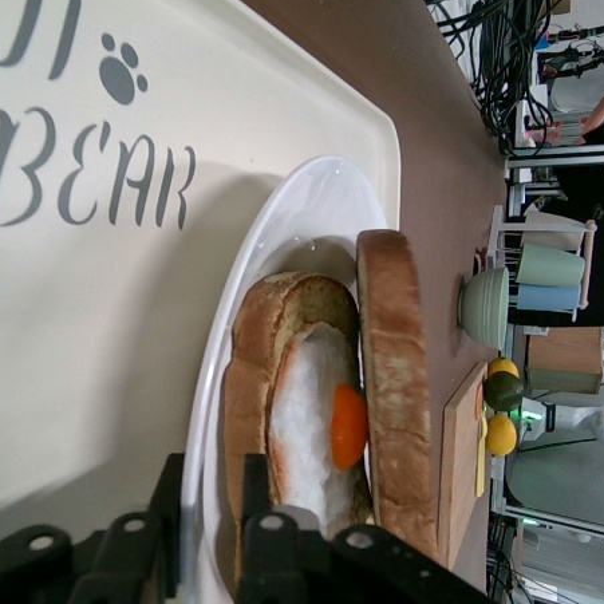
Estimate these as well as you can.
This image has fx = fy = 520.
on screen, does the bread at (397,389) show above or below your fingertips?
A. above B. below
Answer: A. above
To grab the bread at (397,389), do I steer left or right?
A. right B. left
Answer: A. right
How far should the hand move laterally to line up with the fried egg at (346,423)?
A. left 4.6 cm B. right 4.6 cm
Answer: B. right 4.6 cm
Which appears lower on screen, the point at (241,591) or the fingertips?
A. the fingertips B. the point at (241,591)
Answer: B. the point at (241,591)
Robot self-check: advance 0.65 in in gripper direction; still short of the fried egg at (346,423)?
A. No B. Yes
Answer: B. Yes
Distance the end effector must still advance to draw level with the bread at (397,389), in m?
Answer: 0.005 m
